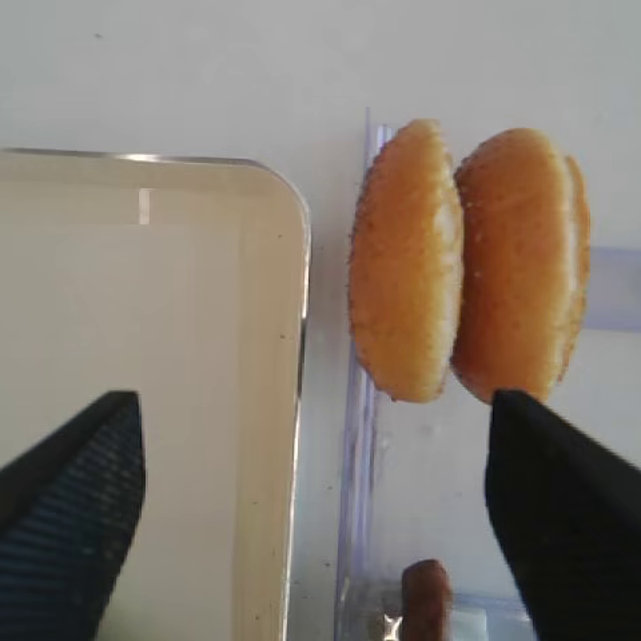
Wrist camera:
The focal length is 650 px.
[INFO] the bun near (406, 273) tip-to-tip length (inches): 3.3
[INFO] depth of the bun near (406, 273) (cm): 17.6
